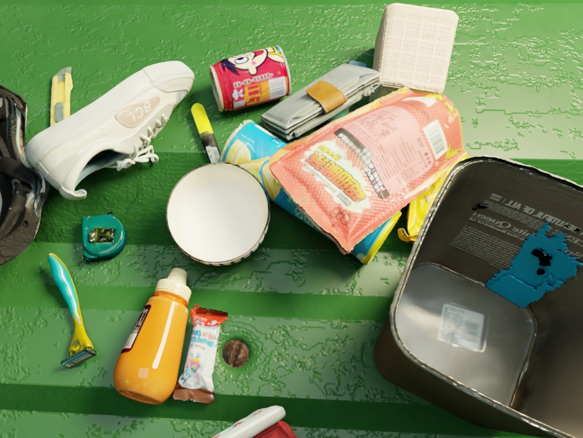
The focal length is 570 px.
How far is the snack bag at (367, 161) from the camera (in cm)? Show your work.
Edges: (302, 211), (441, 94)
Actual span across the view ~ 19.6 cm
Span in the image = sqrt((441 - 302)**2 + (211 - 94)**2) = 182 px
Distance from the camera = focal length * actual span / span in the image = 570 * 19.6 / 182 = 61.4 cm
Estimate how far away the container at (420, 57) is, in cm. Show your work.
Edges: (414, 5), (415, 89)
Actual span across the view ~ 10.6 cm
Span in the image = sqrt((415 - 414)**2 + (89 - 5)**2) = 84 px
Distance from the camera = focal length * actual span / span in the image = 570 * 10.6 / 84 = 71.9 cm
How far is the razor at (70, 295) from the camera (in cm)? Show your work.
Edges: (57, 255), (72, 367)
Actual span across the view ~ 13.0 cm
Span in the image = sqrt((72 - 57)**2 + (367 - 255)**2) = 113 px
Distance from the camera = focal length * actual span / span in the image = 570 * 13.0 / 113 = 65.6 cm
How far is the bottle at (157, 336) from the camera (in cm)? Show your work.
Edges: (181, 268), (136, 400)
Actual span across the view ~ 15.2 cm
Span in the image = sqrt((181 - 136)**2 + (400 - 268)**2) = 139 px
Distance from the camera = focal length * actual span / span in the image = 570 * 15.2 / 139 = 62.3 cm
